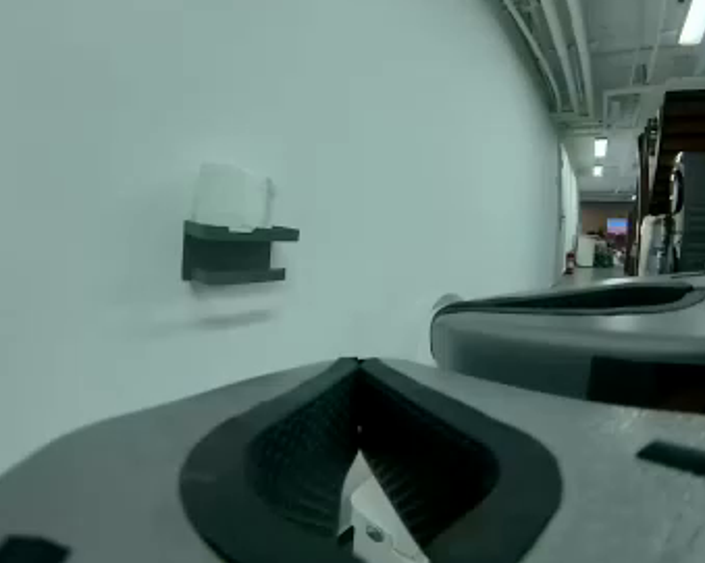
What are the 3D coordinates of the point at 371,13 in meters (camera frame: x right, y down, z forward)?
(0.054, -0.737, 0.666)

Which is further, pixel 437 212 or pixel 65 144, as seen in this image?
pixel 437 212

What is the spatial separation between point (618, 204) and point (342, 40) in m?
6.72

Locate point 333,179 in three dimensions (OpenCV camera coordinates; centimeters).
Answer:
(-4.3, -23.2, 68.9)

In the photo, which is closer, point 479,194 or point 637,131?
point 479,194

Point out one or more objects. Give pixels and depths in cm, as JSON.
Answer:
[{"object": "holder", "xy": [236, 252], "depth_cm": 53.5}, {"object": "roll", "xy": [227, 196], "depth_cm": 42.3}]

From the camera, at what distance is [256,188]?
45.0 centimetres

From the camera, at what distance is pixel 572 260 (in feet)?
17.25

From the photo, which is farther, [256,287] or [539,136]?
[539,136]

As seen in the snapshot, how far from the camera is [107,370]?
16.44 inches

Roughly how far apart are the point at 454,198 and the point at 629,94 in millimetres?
3368

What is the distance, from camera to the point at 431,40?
2.985 feet

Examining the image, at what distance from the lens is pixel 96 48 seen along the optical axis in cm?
29.1

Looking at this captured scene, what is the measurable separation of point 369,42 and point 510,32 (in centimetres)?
180.5

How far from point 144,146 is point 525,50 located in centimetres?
283.7

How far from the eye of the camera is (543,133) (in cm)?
258.8

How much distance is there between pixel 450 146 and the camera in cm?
110.2

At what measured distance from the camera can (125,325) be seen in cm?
42.9
